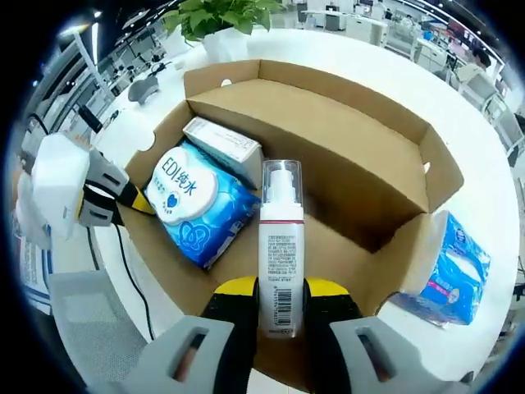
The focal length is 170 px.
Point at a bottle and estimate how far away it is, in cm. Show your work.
Position in the image: (280, 238)
Opposite edges: (258, 249), (304, 249)
Apparent size = 304 − 258 = 46 px
True size ≈ 2.7 cm
Depth = focal length × true size ÷ apparent size = 170 × 2.7 ÷ 46 = 10.0 cm
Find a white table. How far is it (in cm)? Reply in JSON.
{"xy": [344, 61], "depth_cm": 34.5}
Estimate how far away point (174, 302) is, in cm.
8.7
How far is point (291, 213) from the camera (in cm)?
10.1
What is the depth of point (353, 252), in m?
0.167
